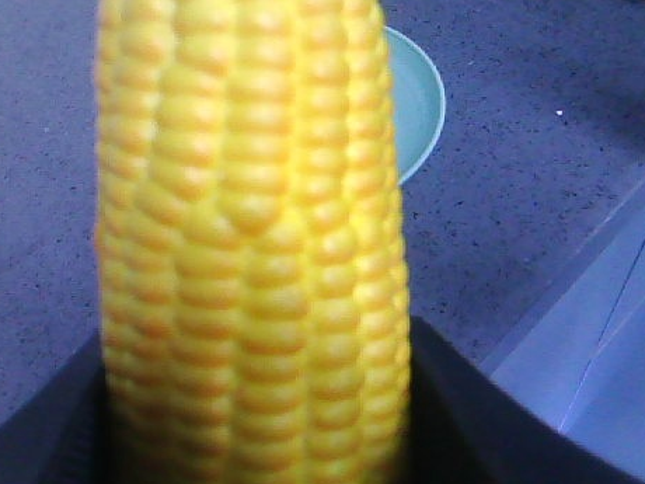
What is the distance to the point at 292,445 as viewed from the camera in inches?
3.57

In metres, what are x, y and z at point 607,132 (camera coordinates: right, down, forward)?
(0.193, -0.075, 0.489)

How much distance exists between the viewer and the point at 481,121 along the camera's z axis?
50.1cm

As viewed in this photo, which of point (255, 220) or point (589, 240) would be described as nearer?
point (255, 220)

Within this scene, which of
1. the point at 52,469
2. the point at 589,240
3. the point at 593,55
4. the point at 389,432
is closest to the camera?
the point at 52,469

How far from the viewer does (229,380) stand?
0.089m

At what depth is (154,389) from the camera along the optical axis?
0.301 feet

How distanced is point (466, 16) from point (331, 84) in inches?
20.72

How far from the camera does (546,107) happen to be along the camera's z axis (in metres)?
0.505

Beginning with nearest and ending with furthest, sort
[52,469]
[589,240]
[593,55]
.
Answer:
[52,469]
[589,240]
[593,55]

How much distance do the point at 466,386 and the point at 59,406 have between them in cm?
5.3

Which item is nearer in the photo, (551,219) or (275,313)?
(275,313)

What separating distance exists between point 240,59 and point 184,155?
0.014m

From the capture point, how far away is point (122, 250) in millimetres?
92

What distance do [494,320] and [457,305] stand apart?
2.1 centimetres

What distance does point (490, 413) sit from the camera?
89 mm

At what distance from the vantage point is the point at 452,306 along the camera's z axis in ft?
1.368

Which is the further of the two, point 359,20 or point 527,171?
point 527,171

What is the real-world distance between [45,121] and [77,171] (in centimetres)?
7.0

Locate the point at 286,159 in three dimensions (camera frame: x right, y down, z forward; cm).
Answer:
(-0.4, -1.0, 8.5)

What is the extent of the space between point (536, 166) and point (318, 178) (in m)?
0.414

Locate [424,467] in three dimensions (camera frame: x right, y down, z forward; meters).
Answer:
(0.012, 0.027, 0.086)

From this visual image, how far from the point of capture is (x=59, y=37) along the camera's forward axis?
589mm
